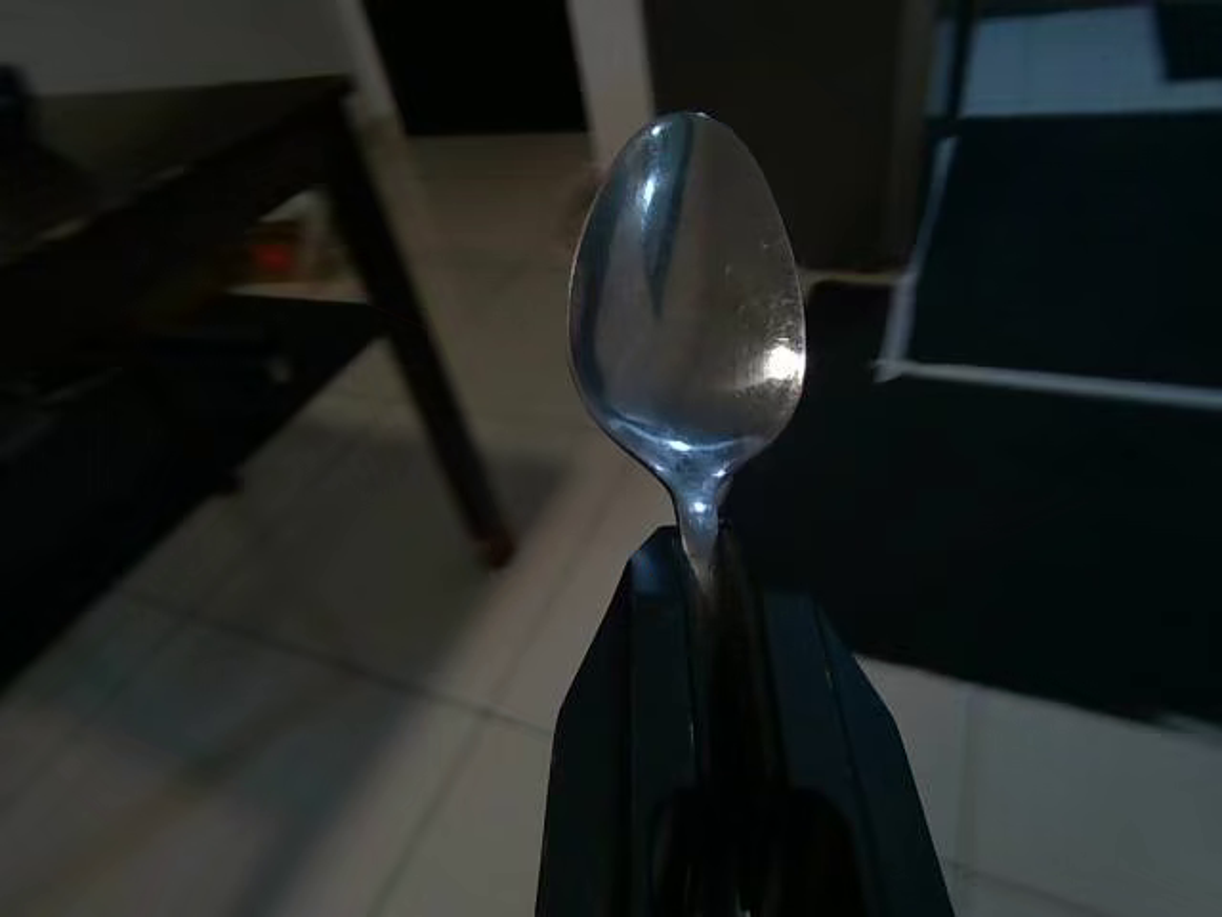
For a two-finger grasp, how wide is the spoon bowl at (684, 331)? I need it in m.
0.039 m

